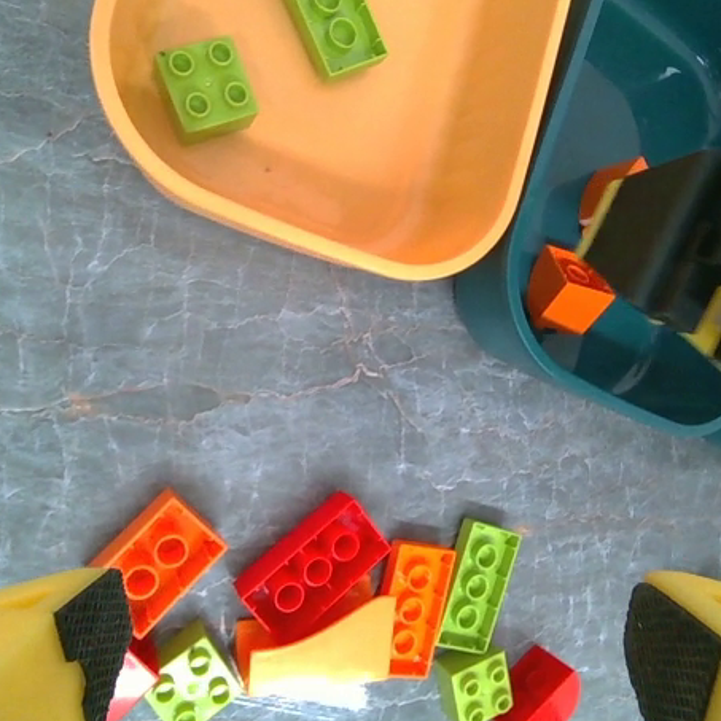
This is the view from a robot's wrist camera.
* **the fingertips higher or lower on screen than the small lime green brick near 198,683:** higher
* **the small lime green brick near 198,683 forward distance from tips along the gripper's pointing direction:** 4.1 inches
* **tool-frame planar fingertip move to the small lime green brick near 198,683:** 2.9 inches left and 6.2 inches down
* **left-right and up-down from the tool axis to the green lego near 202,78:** 2.7 inches left and 2.7 inches up
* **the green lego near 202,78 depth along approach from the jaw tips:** 7.8 inches
